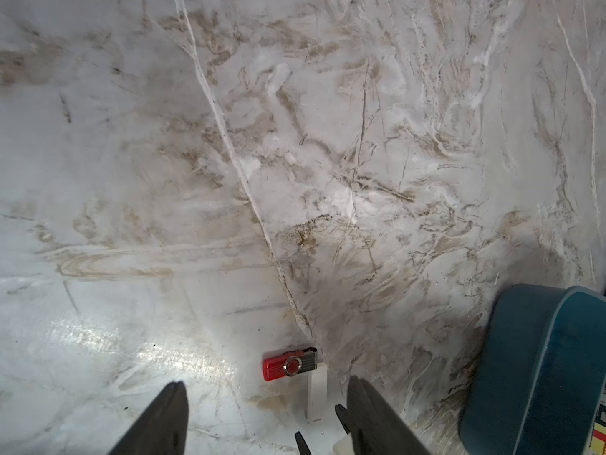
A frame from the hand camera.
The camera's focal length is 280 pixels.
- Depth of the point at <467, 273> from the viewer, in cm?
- approximately 37.3 cm
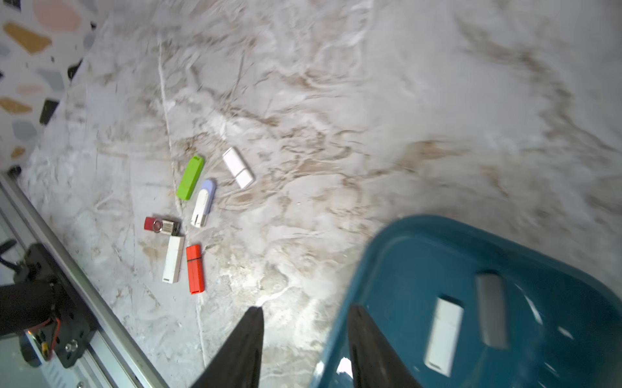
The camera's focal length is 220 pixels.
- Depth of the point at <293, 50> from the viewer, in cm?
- approximately 28.7 cm
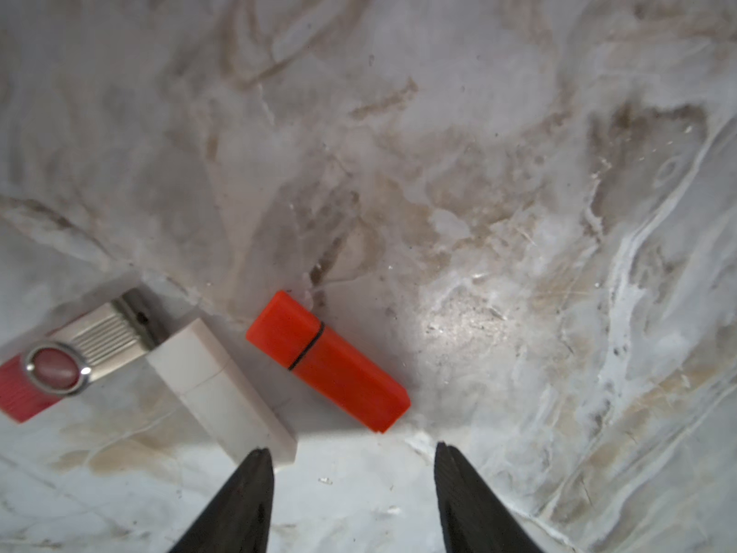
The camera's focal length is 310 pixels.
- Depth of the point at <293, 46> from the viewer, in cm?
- approximately 7.8 cm
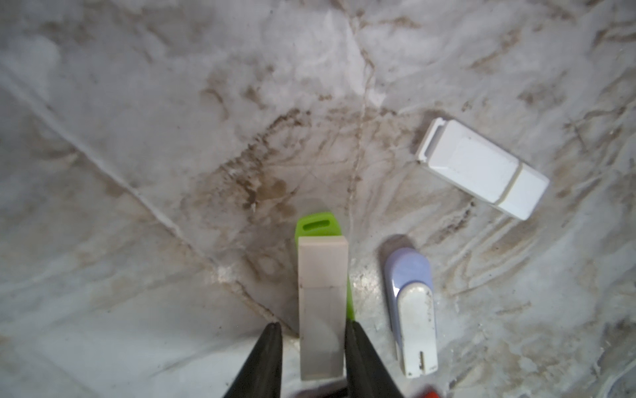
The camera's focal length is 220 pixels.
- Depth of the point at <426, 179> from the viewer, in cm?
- approximately 9.3 cm
